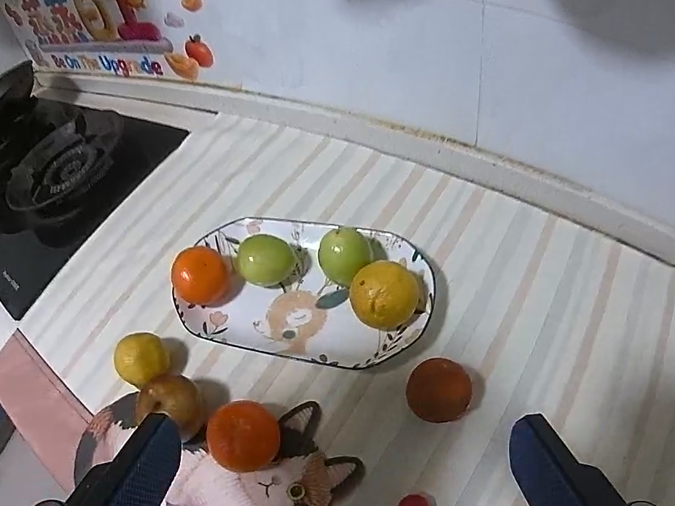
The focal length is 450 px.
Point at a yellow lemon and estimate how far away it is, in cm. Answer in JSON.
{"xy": [384, 291], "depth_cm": 38.9}
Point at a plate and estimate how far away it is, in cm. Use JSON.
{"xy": [303, 317], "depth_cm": 45.2}
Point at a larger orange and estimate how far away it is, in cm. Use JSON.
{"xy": [243, 436], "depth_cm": 35.1}
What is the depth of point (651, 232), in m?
0.42
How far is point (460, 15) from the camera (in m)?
0.37
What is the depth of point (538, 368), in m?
0.40
